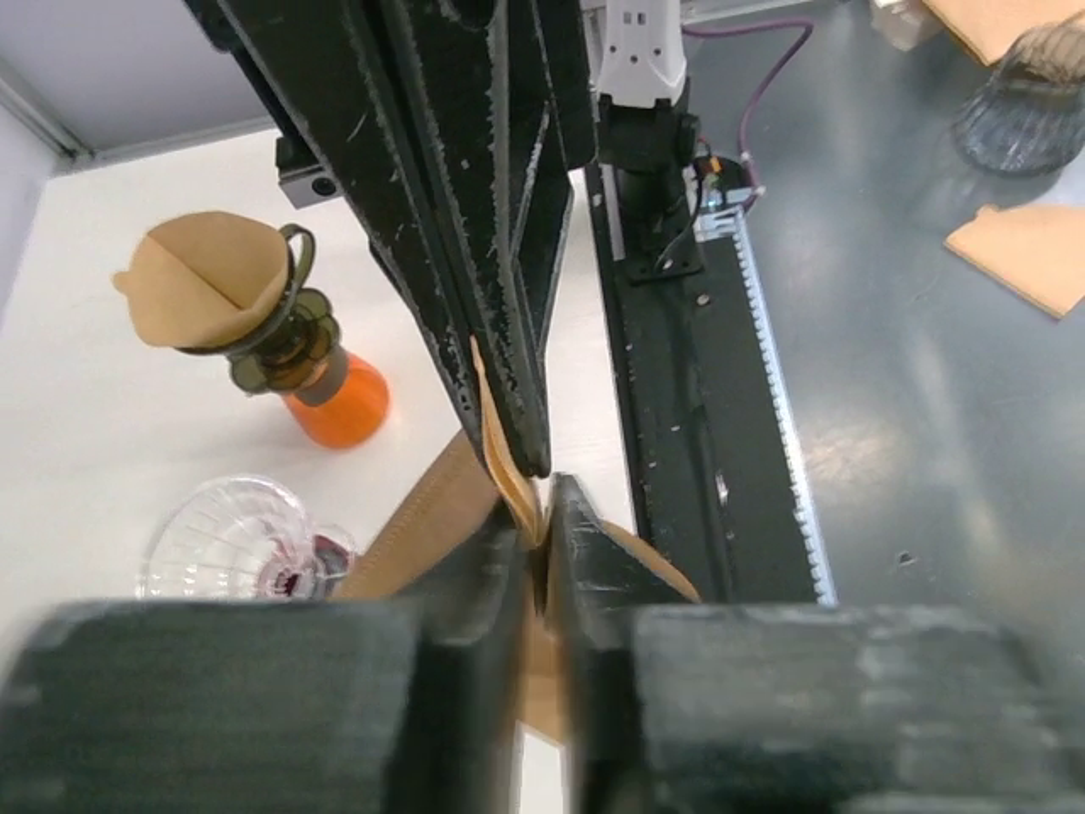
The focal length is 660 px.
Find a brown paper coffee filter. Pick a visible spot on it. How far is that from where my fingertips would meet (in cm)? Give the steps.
Where the fingertips would meet: at (540, 490), depth ≈ 14.9 cm
Brown paper coffee filter: at (205, 278), depth ≈ 47.5 cm
Forward = object depth - fingertip depth = 47.5 - 14.9 = 32.6 cm
Right of the fingertips ≈ -24.5 cm
Down from the fingertips ≈ -11.4 cm
Distance = √(forward² + right² + down²) = √(32.6² + (-24.5)² + (-11.4)²) = 42.3 cm
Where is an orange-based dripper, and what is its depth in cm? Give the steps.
Location: (341, 407)
Opposite edges: (307, 431), (380, 374)
Size in pixels = √((380 - 307)² + (431 - 374)²) = 93 px
Actual size ≈ 8.3 cm
Depth = focal length · actual size / size in pixels = 660 · 8.3 / 93 = 58.9 cm
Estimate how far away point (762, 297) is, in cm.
60.6
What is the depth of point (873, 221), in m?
0.619
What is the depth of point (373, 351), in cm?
65.9
